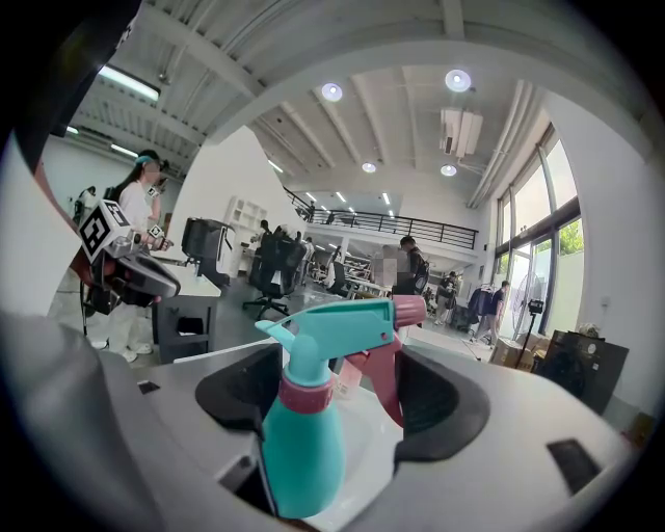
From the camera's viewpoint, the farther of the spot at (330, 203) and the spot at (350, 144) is the spot at (330, 203).
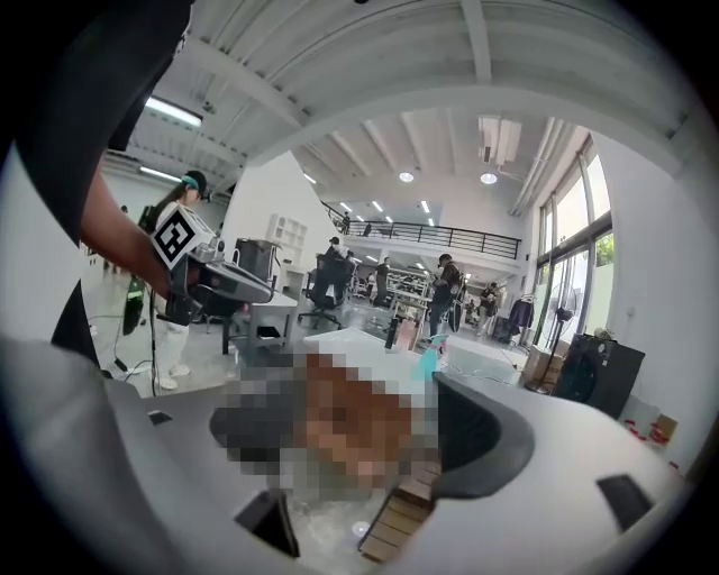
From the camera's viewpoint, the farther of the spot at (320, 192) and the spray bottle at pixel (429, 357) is the spot at (320, 192).
